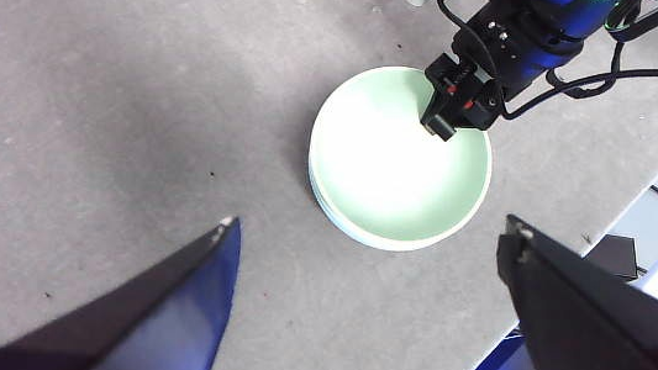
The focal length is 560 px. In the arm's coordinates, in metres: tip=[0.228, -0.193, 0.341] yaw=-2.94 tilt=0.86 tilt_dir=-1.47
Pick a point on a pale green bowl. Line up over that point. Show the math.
Pale green bowl: at (400, 189)
Going straight down, the gripper lands at: (323, 365)
Gap right in the picture: about 0.059 m
Gap up in the picture: about 0.135 m
Picture right, in the arm's axes = (cos(yaw), sin(yaw)) = (cos(-2.94), sin(-2.94)) = (-0.980, -0.200)
Picture up, in the arm's axes = (-sin(yaw), cos(yaw)) = (0.200, -0.980)
Move = gap right * picture right + gap up * picture up = 0.059 * (-0.980, -0.200) + 0.135 * (0.200, -0.980) = (-0.031, -0.144) m
New position = tip + move = (0.228, -0.193) + (-0.031, -0.144) = (0.197, -0.337) m
Length of the move = sqrt((-0.031)^2 + (-0.144)^2) = 0.147 m
Lined up before moving (within 0.02 m)? 0.147 >= 0.02, so no
